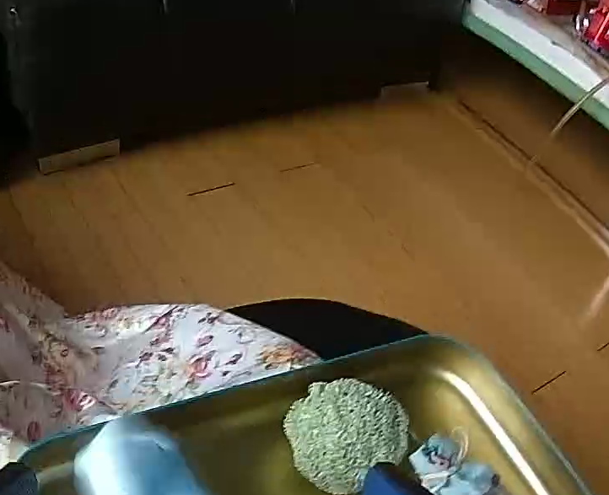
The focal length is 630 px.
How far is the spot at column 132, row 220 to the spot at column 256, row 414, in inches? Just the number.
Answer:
28.2
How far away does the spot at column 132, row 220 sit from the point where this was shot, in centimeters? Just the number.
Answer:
99.1
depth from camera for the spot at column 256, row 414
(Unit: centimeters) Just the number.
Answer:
33.4
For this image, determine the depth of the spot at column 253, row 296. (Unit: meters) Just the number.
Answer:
0.917
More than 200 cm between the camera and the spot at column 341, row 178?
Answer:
no
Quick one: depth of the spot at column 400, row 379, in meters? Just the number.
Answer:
0.386
